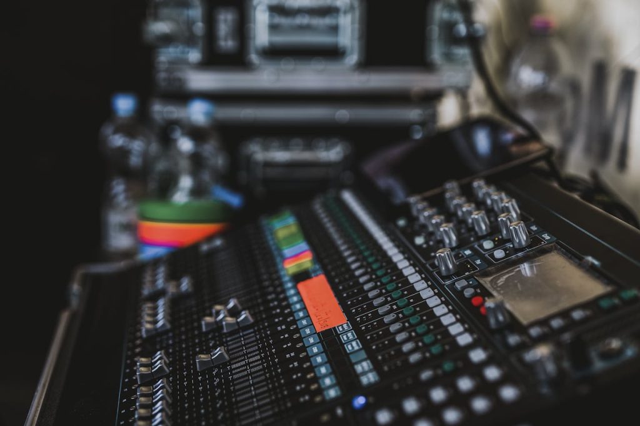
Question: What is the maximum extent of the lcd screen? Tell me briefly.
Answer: Probably 3.5 in.

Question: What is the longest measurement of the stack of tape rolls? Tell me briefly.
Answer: 4.3 in, roughly.

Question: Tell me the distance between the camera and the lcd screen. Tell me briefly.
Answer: Depth: 26.9 in.

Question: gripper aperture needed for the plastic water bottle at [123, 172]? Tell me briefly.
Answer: Around 2.2 in, I'd say.

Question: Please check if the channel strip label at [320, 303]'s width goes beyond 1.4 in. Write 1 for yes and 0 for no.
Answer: 0

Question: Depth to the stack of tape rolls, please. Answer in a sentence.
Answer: The depth is 42.5 in.

